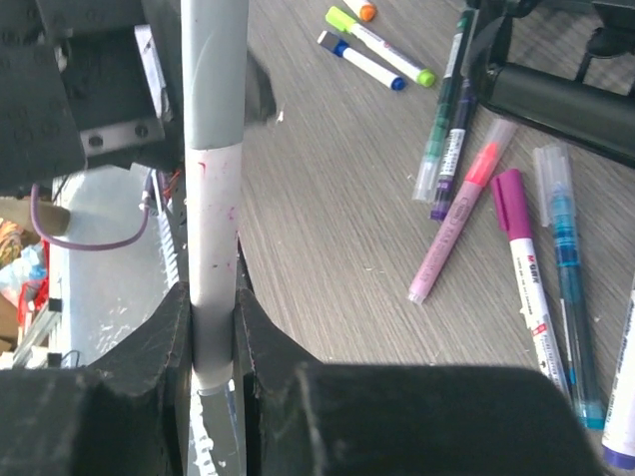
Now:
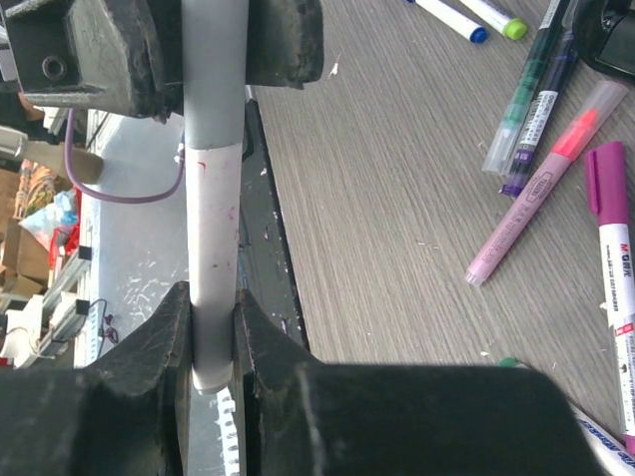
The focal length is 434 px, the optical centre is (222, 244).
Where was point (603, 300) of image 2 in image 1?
[521, 306]
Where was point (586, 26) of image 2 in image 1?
[477, 75]
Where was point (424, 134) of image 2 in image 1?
[362, 170]
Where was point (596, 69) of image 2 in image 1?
[490, 110]
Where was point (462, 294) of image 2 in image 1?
[408, 312]
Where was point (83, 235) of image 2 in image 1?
[52, 287]
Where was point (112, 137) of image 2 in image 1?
[77, 189]
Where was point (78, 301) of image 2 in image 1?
[50, 355]
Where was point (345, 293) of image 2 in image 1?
[306, 322]
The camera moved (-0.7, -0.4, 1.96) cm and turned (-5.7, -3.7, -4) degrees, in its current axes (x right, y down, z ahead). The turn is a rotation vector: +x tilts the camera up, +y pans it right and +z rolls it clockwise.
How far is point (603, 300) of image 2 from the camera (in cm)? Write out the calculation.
Match in image 1: (521, 306)
Lens distortion: small
Without the rotation = (521, 306) rotated by (5.7, 3.7, 4) degrees = (557, 287)
Disparity in x = 557 − 603 = -46 px
Pixels from centre = 557 − 222 = 335 px
Depth = (focal length × move right − pixels from centre × move ahead) ÷ disparity = (434 × (-0.7) − 335 × 1.96) ÷ (-46) = (-303.8 − 656.6) ÷ (-46) = -960.4 ÷ (-46) = 20.9 cm
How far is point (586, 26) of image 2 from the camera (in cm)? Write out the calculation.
Match in image 1: (477, 75)
Lens distortion: small
Without the rotation = (477, 75) rotated by (5.7, 3.7, 4) degrees = (543, 36)
Disparity in x = 543 − 586 = -43 px
Pixels from centre = 543 − 222 = 321 px
Depth = (focal length × move right − pixels from centre × move ahead) ÷ disparity = (434 × (-0.7) − 321 × 1.96) ÷ (-43) = (-303.8 − 629.16) ÷ (-43) = -932.96 ÷ (-43) = 21.7 cm
